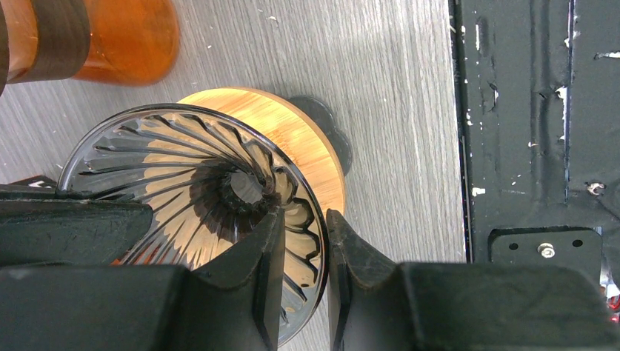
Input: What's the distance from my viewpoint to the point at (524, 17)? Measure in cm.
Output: About 19.5 cm
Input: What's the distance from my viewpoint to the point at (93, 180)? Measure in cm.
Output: About 15.5 cm
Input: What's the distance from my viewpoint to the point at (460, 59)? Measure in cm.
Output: About 21.2 cm
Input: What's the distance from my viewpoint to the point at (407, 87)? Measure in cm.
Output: About 22.6 cm
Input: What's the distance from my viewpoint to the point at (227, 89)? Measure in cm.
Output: About 15.7 cm
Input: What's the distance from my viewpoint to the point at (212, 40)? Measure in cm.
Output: About 24.5 cm
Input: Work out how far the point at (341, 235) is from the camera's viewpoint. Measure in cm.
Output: About 10.5 cm
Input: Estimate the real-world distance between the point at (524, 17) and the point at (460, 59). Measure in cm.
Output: About 4.1 cm
